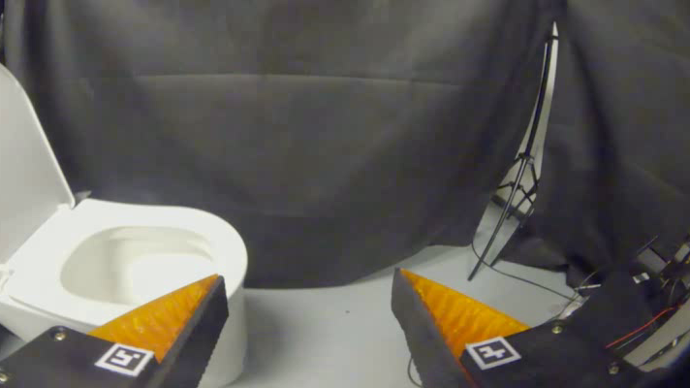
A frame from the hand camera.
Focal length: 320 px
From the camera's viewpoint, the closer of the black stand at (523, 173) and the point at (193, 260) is the point at (193, 260).
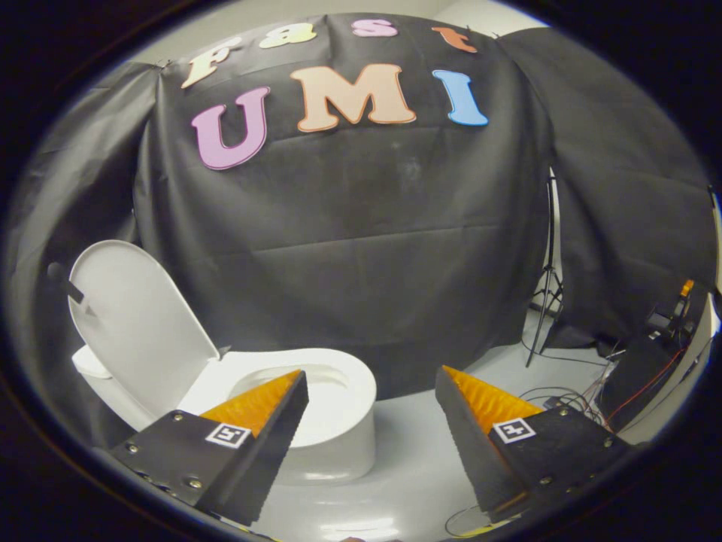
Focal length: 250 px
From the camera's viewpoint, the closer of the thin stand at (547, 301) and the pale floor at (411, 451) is the pale floor.
